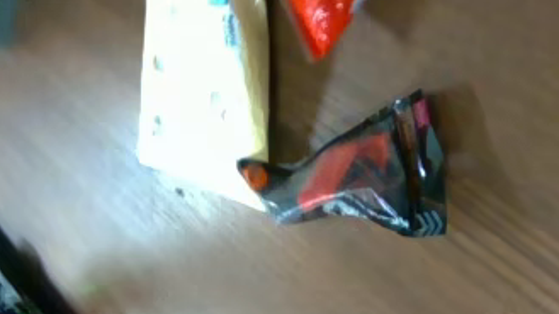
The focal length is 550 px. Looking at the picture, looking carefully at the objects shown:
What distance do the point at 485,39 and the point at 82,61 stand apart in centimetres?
37.3

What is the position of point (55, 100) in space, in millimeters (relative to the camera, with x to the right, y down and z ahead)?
(-220, -55, 555)

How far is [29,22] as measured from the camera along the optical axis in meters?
0.569

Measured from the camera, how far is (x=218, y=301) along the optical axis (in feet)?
1.429

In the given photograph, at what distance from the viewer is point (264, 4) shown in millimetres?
357

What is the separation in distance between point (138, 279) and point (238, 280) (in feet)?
0.408

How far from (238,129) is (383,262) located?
12.4 cm

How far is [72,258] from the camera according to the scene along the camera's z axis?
565 millimetres

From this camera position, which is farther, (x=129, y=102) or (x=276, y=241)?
(x=129, y=102)

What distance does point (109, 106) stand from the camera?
0.499 metres

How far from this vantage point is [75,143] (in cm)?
53.9

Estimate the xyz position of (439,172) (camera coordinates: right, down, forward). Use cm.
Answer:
(8.6, 0.8, 29.1)

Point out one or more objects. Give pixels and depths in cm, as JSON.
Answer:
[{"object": "dark red-and-black packet", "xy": [359, 173], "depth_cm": 31.3}, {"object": "yellow bag", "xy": [199, 21], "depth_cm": 35.8}]

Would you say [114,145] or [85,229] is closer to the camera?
[114,145]

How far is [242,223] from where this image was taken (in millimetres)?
409

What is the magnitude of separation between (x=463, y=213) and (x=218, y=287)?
0.691ft

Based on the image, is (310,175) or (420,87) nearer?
(420,87)

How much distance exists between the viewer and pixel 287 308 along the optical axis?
0.390 m
